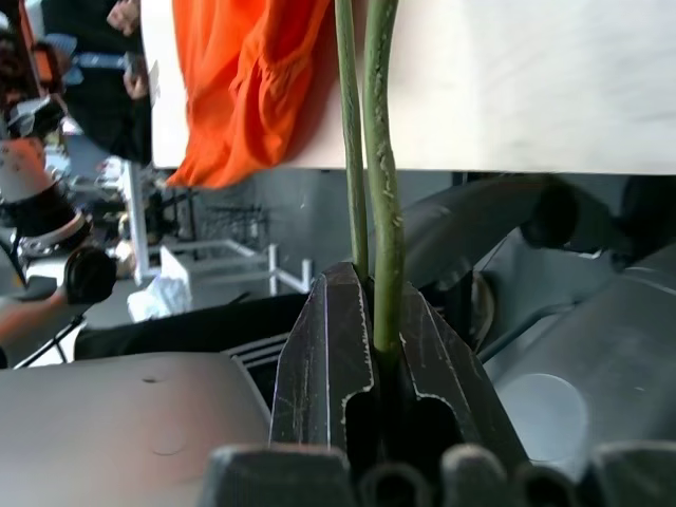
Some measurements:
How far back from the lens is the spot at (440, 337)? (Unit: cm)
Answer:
6.6 cm
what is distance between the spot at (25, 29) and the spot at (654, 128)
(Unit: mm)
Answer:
376 mm
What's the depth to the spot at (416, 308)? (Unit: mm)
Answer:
71 mm
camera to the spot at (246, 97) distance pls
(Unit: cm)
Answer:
24.1 cm
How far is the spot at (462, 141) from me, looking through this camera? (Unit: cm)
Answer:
15.6 cm
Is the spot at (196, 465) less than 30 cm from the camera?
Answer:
Yes
